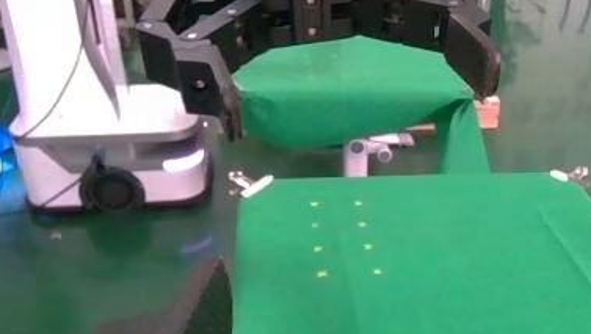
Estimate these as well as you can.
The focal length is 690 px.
<question>hey which is further back, pixel (400, 242) or pixel (535, 311)</question>
<answer>pixel (400, 242)</answer>
<question>For this photo, is pixel (510, 108) or pixel (19, 279) closer to the camera?</question>
<answer>pixel (19, 279)</answer>
<question>i need the depth for pixel (549, 113)</question>
<answer>2492 mm</answer>
<question>Q: distance between pixel (282, 237) and pixel (400, 242)?</question>
<answer>164 mm</answer>
<question>How far off is pixel (535, 311) from pixel (510, 108)?</question>
<answer>1885 mm</answer>
<question>From the camera's point of view, is pixel (282, 237) more than 610 mm away?</question>
<answer>yes</answer>
